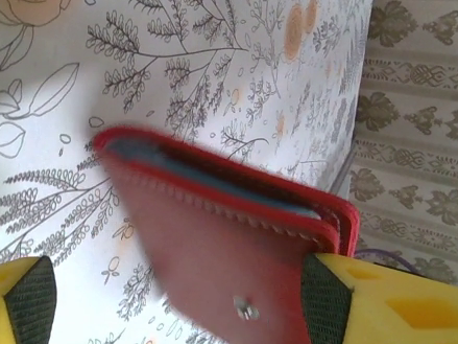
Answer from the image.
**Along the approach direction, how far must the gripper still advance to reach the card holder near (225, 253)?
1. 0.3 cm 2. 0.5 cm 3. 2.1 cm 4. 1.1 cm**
3.

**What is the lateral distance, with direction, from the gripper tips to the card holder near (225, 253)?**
Right: 1.4 cm

